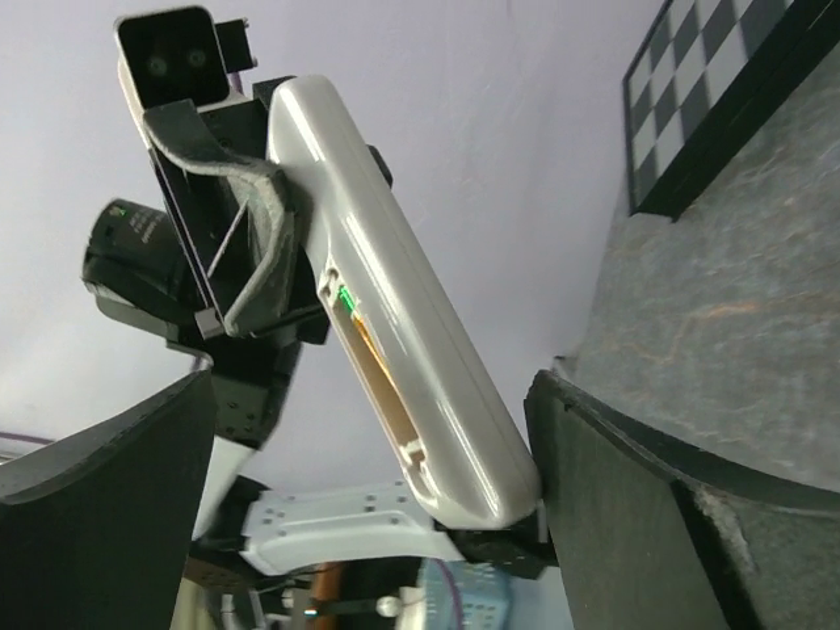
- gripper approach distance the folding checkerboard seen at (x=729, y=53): 0.26 meters.
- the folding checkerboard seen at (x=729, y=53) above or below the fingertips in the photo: Above.
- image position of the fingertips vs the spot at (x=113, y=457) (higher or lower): Higher.
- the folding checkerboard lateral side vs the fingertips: Right.
